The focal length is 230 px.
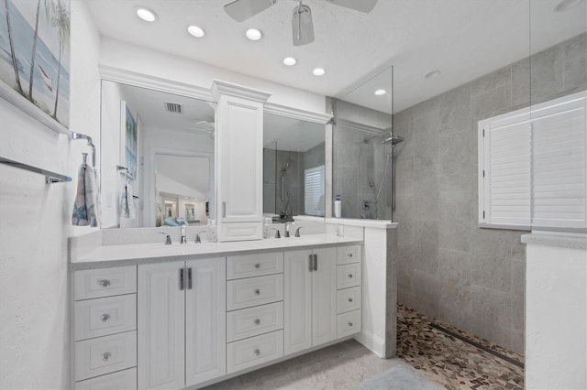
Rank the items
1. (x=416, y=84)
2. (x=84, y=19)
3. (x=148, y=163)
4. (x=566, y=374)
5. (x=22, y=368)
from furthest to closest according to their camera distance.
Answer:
(x=416, y=84), (x=148, y=163), (x=84, y=19), (x=566, y=374), (x=22, y=368)

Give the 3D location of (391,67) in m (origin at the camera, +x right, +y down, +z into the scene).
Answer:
(0.93, -1.21, 2.18)

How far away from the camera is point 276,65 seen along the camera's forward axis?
2219 millimetres

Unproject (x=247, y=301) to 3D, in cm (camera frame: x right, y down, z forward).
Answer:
(-34, 78, 168)

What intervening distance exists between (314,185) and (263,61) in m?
1.39

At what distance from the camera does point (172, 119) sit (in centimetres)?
209

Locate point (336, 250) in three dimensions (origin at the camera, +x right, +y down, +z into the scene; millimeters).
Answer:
(388, 505, 2088)

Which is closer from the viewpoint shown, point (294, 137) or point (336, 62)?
point (336, 62)

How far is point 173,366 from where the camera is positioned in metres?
1.47

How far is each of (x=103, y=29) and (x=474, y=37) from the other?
291 centimetres

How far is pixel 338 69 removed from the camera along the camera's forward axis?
2.27 metres

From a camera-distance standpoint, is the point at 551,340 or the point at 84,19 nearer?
the point at 551,340

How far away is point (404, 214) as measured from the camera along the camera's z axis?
10.5 ft

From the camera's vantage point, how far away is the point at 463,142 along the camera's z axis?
2543 millimetres

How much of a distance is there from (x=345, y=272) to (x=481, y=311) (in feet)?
4.97

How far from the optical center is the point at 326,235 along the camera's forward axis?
8.59 ft

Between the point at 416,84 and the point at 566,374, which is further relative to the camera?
the point at 416,84

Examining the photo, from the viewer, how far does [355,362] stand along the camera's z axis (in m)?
1.94

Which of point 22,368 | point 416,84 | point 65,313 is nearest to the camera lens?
point 22,368

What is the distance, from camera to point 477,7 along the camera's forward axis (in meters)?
1.56

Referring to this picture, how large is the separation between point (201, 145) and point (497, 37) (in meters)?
2.63

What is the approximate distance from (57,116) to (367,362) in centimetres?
263

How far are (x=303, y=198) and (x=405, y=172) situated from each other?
5.15ft
